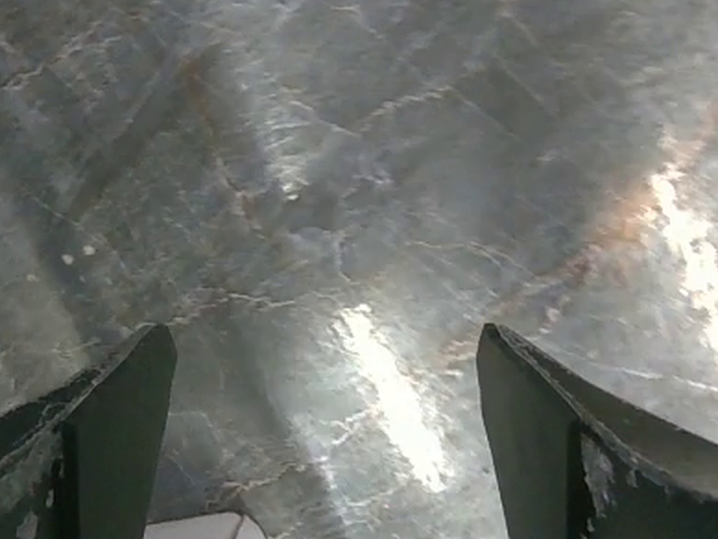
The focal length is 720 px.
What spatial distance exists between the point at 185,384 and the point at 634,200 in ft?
0.390

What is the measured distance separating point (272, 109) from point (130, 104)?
0.116ft

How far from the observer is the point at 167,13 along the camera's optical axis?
15.8 cm

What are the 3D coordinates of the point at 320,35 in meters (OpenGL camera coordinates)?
(-0.008, 0.050, -0.153)

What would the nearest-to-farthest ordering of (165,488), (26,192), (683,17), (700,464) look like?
(700,464), (683,17), (26,192), (165,488)

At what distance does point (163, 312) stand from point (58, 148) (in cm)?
4.9

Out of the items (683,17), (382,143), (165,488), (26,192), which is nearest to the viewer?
(683,17)

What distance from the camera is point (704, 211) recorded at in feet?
0.485

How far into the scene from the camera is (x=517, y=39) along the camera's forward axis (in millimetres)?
144

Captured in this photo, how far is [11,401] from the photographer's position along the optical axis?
0.206m

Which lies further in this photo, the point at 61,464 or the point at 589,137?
the point at 589,137

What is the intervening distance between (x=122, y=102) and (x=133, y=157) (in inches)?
0.52

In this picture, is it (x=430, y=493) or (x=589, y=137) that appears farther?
(x=430, y=493)

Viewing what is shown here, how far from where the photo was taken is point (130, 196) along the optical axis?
0.175 m

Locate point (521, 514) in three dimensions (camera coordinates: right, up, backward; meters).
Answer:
(0.027, -0.040, -0.121)

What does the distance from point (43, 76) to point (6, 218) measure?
0.040 metres

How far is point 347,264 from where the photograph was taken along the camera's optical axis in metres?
0.169

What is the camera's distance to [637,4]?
13.8cm

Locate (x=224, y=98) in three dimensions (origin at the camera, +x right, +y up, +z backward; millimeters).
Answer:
(-31, 39, -162)

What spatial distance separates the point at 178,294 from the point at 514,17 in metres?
0.103

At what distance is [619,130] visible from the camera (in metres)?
0.146

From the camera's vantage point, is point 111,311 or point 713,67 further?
point 111,311

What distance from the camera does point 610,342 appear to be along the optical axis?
161 mm
